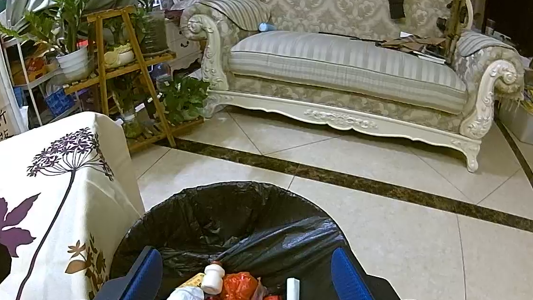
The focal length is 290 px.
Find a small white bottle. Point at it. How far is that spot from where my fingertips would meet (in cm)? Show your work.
Where the fingertips would meet: pixel (250, 257), depth ≈ 12.9 cm
Small white bottle: pixel (213, 276), depth ≈ 34.2 cm
Forward = object depth − fingertip depth = 34.2 − 12.9 = 21.3 cm
Right of the fingertips ≈ -4.3 cm
Down from the fingertips ≈ 8.4 cm
Straight-line distance = √(forward² + right² + down²) = √(21.3² + (-4.3)² + 8.4²) = 23.3 cm
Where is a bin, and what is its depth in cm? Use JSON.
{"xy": [227, 212], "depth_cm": 42.4}
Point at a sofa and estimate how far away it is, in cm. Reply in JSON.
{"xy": [341, 60], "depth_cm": 127.5}
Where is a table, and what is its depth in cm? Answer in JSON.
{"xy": [9, 179], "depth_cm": 31.6}
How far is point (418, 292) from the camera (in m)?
0.79
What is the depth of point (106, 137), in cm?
46.3
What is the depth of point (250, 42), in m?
1.45
